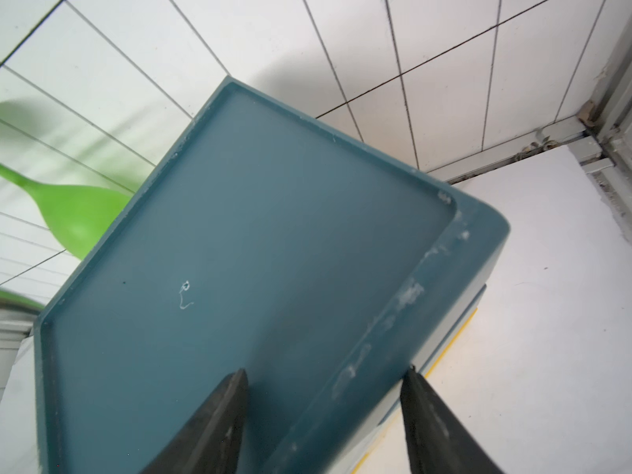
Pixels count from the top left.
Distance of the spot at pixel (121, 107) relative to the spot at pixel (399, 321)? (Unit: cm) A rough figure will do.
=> 30
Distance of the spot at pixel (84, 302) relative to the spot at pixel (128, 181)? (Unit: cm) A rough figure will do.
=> 21
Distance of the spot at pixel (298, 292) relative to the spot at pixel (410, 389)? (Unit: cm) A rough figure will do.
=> 5
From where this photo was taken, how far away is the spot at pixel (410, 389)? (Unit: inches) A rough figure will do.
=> 3
